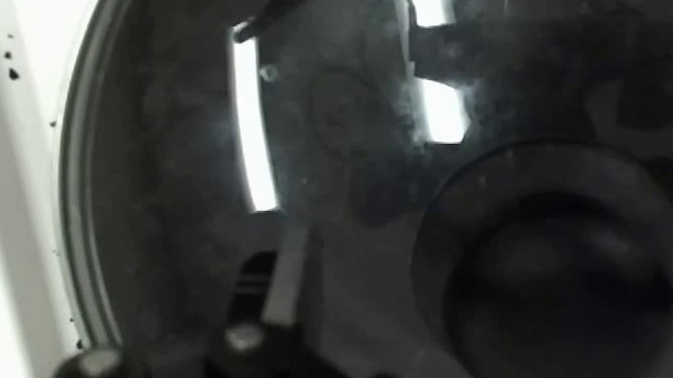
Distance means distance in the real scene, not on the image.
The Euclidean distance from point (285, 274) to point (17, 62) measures 10.4 inches.
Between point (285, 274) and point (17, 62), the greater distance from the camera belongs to point (17, 62).
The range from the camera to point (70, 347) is 15.2 inches.
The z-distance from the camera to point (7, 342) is 14.5 inches.
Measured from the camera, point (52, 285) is 14.9 inches away.
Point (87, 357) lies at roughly 4.3 inches from the camera.
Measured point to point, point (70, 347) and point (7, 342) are 1.1 inches apart.
